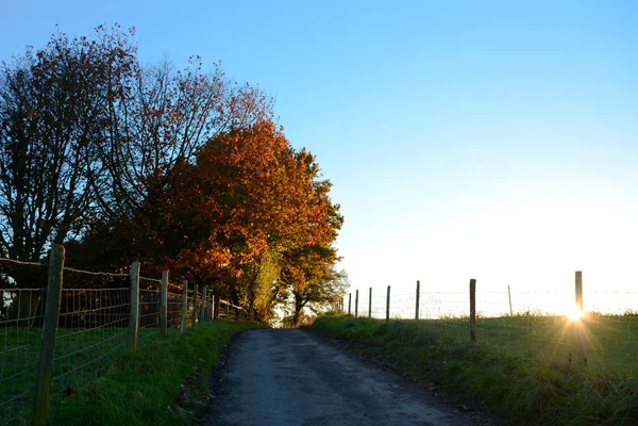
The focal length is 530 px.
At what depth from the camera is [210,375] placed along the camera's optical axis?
10.8 m

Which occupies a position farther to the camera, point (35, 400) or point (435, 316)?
point (435, 316)

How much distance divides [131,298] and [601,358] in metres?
8.73

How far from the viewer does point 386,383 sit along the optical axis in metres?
10.4

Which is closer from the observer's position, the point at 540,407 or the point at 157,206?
the point at 540,407

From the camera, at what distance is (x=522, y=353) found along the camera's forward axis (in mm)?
9922

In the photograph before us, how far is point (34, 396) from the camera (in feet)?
18.7

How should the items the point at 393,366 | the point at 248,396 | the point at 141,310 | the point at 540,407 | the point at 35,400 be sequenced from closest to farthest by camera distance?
the point at 35,400 < the point at 540,407 < the point at 248,396 < the point at 393,366 < the point at 141,310

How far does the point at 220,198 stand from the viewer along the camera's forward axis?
26.3 meters

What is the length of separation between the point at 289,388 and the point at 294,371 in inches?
82.1

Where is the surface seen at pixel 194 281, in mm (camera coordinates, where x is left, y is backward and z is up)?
(6630, -28281, -3640)

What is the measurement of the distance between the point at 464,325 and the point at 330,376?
5.82 m

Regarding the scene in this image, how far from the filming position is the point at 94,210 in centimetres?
2552

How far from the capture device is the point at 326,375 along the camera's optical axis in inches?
445

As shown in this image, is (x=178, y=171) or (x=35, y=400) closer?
(x=35, y=400)

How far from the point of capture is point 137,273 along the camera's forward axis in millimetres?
10602

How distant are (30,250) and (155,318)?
38.8 ft

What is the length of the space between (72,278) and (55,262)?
20.6 m

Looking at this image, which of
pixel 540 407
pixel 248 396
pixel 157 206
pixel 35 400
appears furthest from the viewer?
pixel 157 206

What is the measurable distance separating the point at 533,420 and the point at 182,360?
6863 millimetres

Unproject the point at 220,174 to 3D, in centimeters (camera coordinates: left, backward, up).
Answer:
(486, -2634, 192)

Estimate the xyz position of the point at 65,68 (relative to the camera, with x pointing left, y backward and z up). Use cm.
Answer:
(1145, -2406, 651)

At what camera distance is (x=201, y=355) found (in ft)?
43.7
